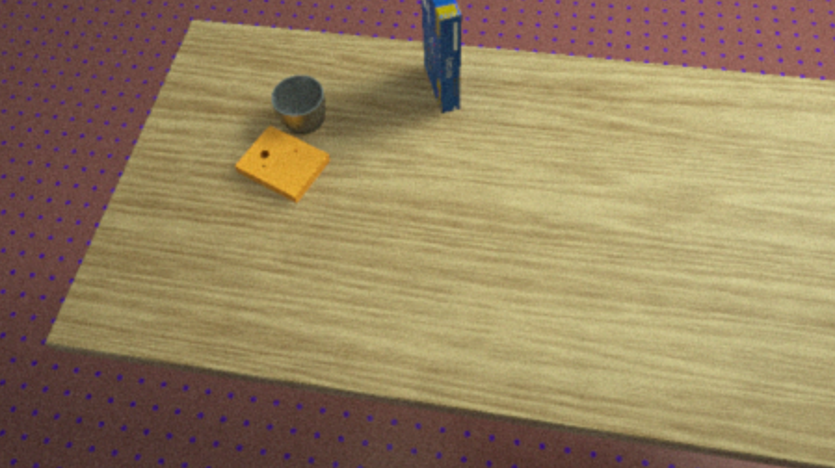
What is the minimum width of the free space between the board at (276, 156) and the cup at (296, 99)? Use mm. 9
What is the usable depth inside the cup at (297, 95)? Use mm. 44
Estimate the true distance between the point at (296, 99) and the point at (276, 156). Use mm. 107
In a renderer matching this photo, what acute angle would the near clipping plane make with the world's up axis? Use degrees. 61
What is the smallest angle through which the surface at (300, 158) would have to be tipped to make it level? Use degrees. 0
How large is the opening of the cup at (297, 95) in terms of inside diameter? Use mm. 68
